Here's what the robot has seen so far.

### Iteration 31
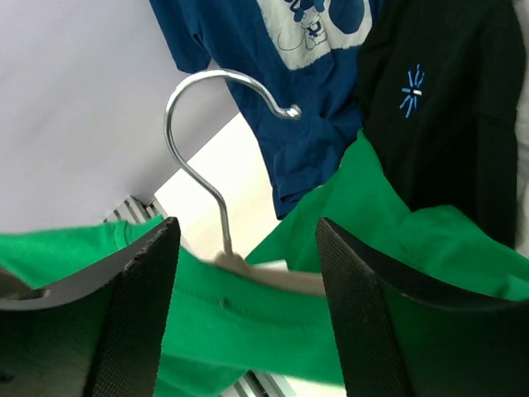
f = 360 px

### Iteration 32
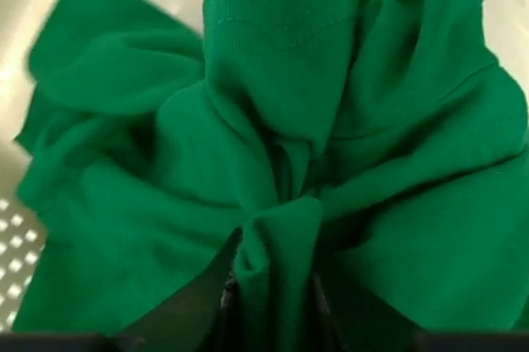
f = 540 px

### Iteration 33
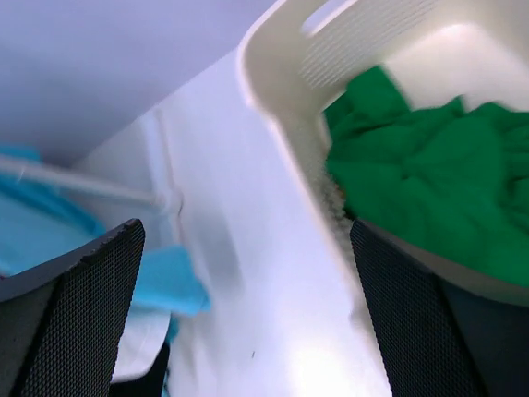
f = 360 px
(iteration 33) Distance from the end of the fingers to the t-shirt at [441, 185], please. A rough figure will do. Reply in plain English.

Around 9 inches, I'd say.

